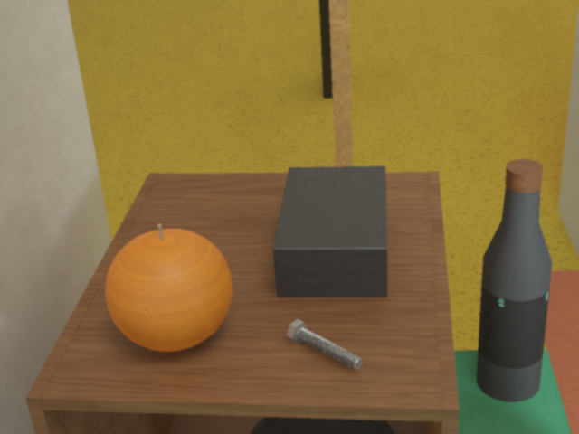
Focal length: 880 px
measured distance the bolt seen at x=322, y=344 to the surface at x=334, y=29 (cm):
135.3
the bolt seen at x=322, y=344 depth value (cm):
53.3
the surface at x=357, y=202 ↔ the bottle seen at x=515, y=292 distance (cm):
22.1
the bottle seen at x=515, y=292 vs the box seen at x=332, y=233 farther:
bottle
